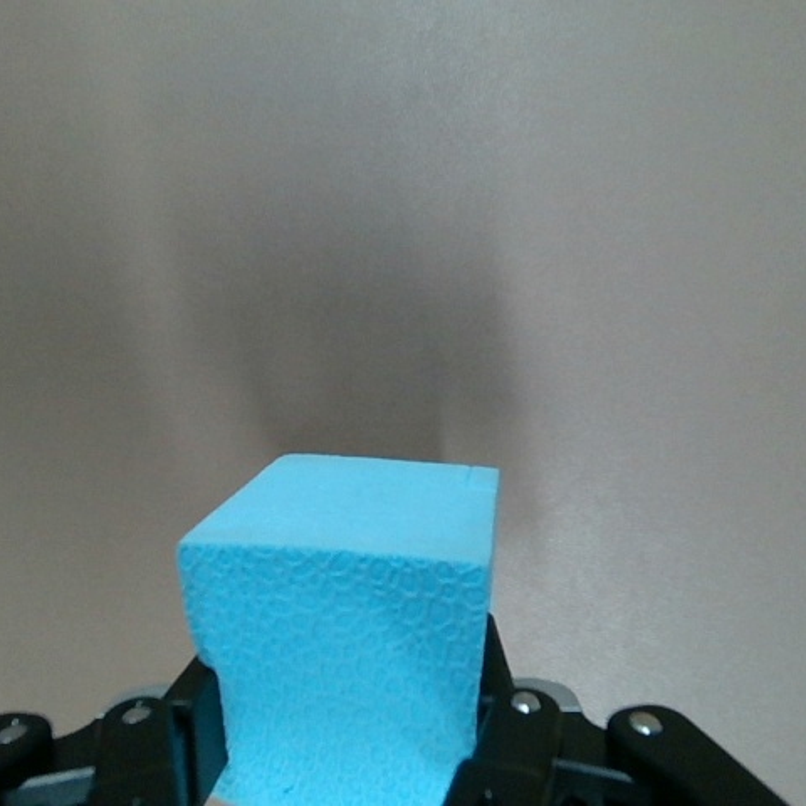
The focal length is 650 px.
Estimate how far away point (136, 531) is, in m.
0.273
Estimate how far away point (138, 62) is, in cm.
28.0
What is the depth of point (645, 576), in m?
0.252
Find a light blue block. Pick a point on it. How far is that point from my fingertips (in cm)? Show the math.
Where the fingertips would meet: pixel (357, 642), depth ≈ 16.4 cm
Light blue block: pixel (334, 580), depth ≈ 12.0 cm
Ahead = object depth − fingertip depth = 12.0 − 16.4 = -4.4 cm
Right of the fingertips ≈ -0.1 cm
Down from the fingertips ≈ -2.8 cm
Distance = √(ahead² + right² + down²) = √((-4.4)² + (-0.1)² + (-2.8)²) = 5.2 cm
